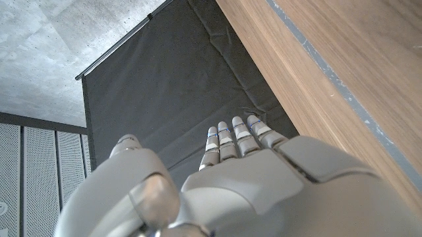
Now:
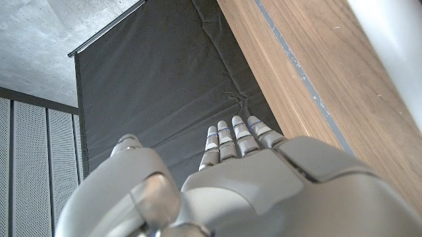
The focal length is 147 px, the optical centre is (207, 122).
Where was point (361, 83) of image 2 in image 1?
out of view
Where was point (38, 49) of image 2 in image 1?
[47, 75]
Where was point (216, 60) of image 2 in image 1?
[228, 74]
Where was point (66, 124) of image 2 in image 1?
[75, 144]
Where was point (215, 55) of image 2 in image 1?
[227, 69]
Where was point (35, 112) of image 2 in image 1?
[44, 136]
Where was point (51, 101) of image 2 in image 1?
[60, 123]
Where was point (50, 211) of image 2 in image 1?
hidden
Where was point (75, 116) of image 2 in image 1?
[83, 136]
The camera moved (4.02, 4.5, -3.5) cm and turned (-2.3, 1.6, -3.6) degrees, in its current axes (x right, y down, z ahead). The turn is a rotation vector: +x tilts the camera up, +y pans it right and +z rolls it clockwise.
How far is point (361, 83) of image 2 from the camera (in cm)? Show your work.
In image 1: out of view, so can't triangulate
Depth ≈ 16.7 cm
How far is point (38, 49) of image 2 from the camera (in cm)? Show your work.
In image 1: (47, 75)
Lens distortion: small, but non-square pixels can throw off triangulation
Depth ≈ 93.2 cm
